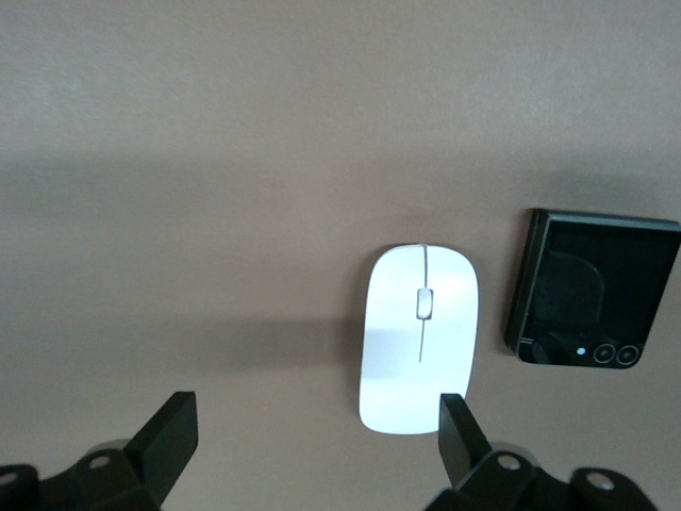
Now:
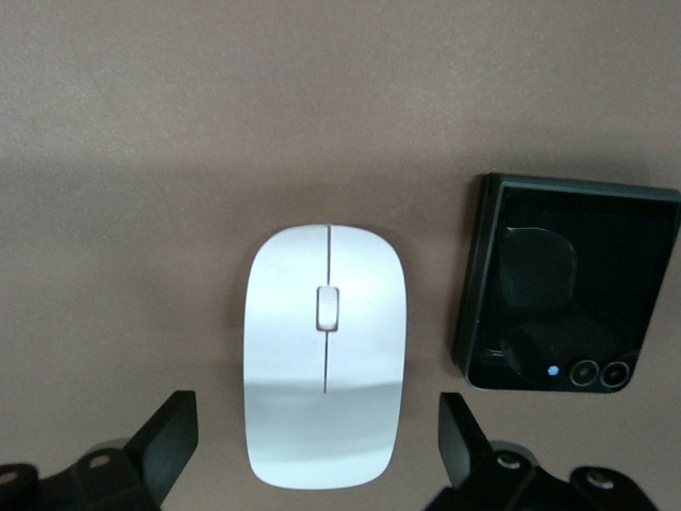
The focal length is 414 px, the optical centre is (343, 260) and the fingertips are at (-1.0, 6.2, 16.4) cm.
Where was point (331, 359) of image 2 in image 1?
[426, 338]
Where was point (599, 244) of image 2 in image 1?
[618, 262]
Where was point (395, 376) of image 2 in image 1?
[468, 353]
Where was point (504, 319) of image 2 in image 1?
[546, 314]
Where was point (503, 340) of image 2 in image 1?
[545, 328]
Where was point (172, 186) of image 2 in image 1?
[316, 214]
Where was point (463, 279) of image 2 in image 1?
[515, 283]
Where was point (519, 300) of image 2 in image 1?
[558, 301]
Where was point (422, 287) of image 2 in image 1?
[486, 289]
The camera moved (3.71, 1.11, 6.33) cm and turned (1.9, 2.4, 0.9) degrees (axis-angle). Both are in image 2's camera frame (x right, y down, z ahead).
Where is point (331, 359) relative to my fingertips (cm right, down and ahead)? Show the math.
In image 1: (426, 338)
Lens distortion: small
Corrected for the turn = (426, 338) rotated by (-1.9, -2.4, -0.9) degrees = (410, 350)
Disparity in x = 410 - 331 = 79 px
Pixels from centre = 410 - 343 = 67 px
Depth = (focal length * move right - pixels from centre * move ahead) / disparity = (414 * 3.71 - 67 * 6.33) / 79 = (1535.94 - 424.11) / 79 = 1111.83 / 79 = 14.1 cm
Right of the camera = (x - centre x) * depth / focal length = (331 - 343) * 14.1 / 414 = -0.4 cm
Down from the camera = (y - centre y) * depth / focal length = (359 - 260) * 14.1 / 414 = 3.4 cm
Offset = (right, down, depth) - fingertips = (-0.4, 3.4, 14.1) - (-1.0, 6.2, 16.4) = (0.6, -2.8, -2.3) cm
Is that point where the fingertips would close? no
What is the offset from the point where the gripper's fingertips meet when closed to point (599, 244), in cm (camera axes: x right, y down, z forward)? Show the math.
In image 1: (618, 262)
Lens distortion: small
Corrected for the turn = (618, 262) rotated by (-1.9, -2.4, -0.9) degrees = (594, 271)
Disparity in y = 271 - 244 = 27 px
Pixels from centre = 271 - 260 = 11 px
Depth = (focal length * move down - pixels from centre * move ahead) / disparity = (414 * 1.11 - 11 * 6.33) / 27 = (459.54 - 69.63) / 27 = 389.91 / 27 = 14.4 cm
Right of the camera = (x - centre x) * depth / focal length = (599 - 343) * 14.4 / 414 = 8.9 cm
Down from the camera = (y - centre y) * depth / focal length = (244 - 260) * 14.4 / 414 = -0.6 cm
Offset = (right, down, depth) - fingertips = (8.9, -0.6, 14.4) - (-1.0, 6.2, 16.4) = (9.9, -6.8, -2.0) cm
Is that point where the fingertips would close? no
